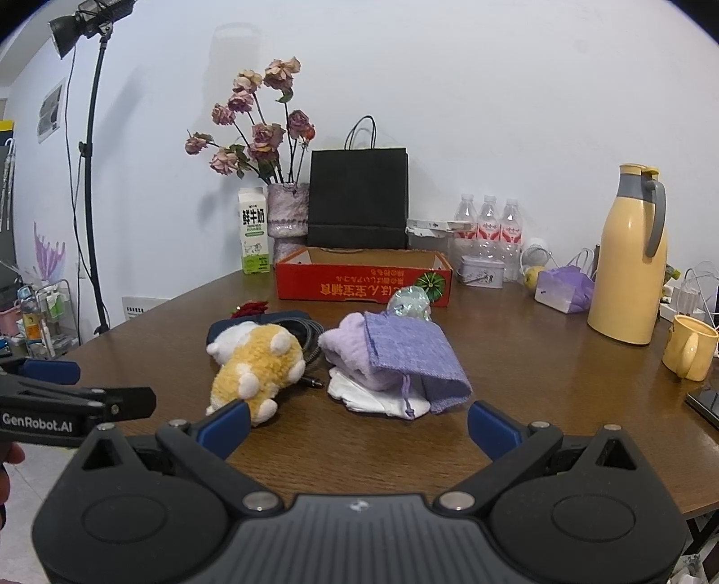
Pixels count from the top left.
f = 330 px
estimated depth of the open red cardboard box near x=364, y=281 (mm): 606
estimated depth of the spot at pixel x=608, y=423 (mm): 265
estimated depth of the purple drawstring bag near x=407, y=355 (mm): 285
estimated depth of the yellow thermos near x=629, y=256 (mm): 413
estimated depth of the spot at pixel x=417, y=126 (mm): 793
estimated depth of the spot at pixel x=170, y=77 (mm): 861
